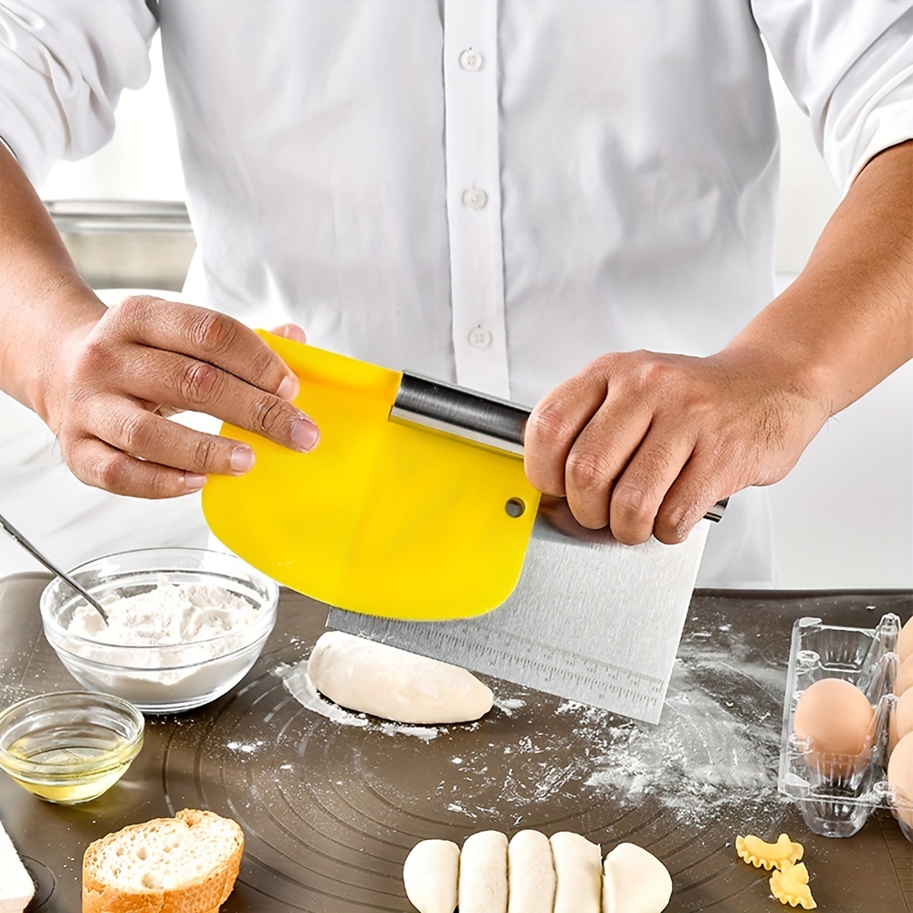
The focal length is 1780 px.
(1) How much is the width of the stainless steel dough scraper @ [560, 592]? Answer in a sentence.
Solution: I'd put it at 13.5 cm.
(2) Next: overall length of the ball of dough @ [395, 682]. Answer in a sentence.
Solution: I make the ball of dough @ [395, 682] about 9.5 cm.
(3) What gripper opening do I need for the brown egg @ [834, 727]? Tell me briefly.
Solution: Probably around 4.7 cm.
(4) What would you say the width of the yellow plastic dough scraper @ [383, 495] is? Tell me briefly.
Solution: 14.7 cm wide.
